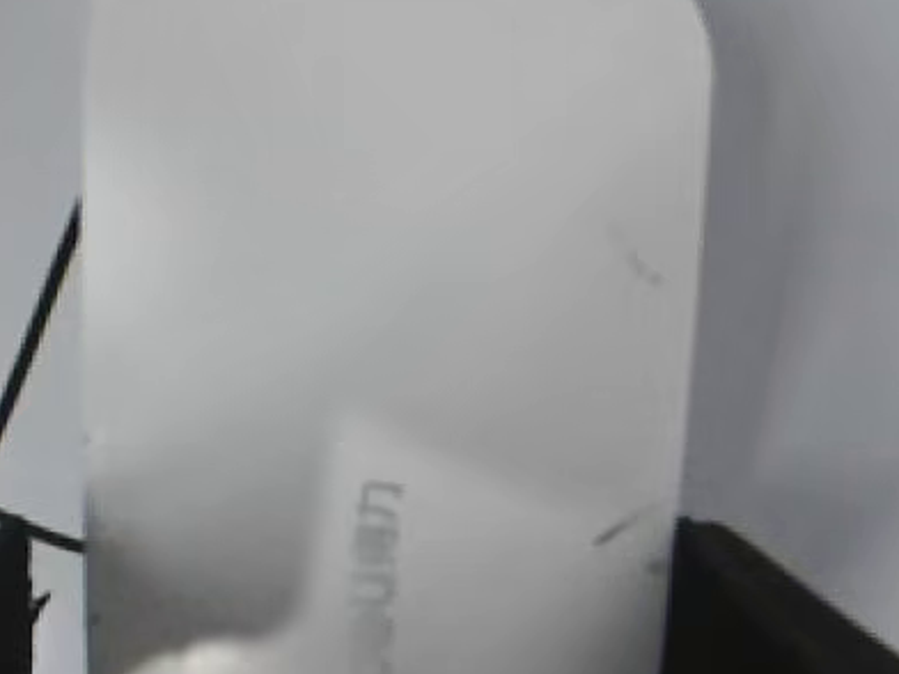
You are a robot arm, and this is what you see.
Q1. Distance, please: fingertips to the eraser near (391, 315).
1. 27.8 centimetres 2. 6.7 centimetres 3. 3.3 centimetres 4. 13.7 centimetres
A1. 3

